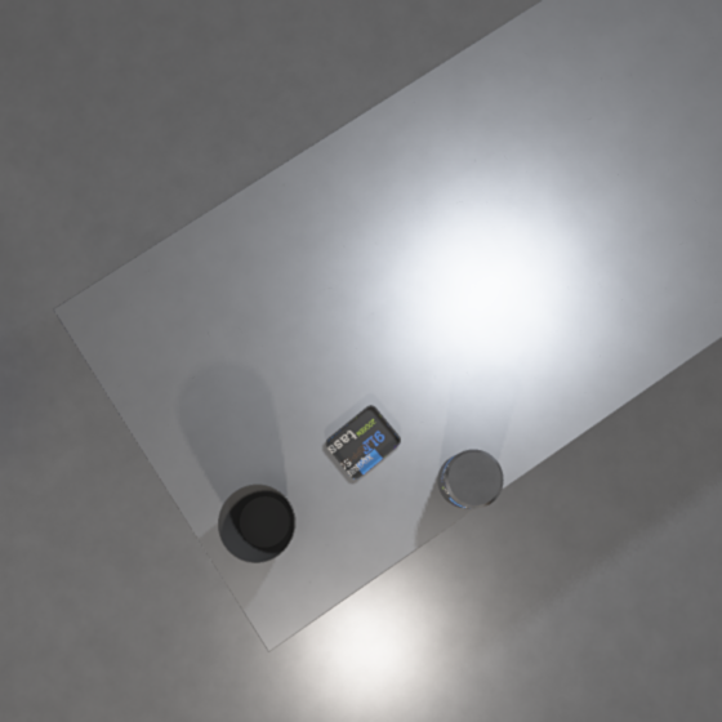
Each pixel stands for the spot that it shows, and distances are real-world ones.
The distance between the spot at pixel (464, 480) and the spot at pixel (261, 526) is 29 centimetres.
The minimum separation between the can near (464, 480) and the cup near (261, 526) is 19 centimetres.
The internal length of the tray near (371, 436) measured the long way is 8 centimetres.
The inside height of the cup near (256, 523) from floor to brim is 9 centimetres.
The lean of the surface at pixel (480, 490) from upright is 90°.
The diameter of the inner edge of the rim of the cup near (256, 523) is 10 centimetres.
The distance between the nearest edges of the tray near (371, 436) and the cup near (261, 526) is 9 centimetres.
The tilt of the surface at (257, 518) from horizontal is 0°.
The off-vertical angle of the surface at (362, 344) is 90°.
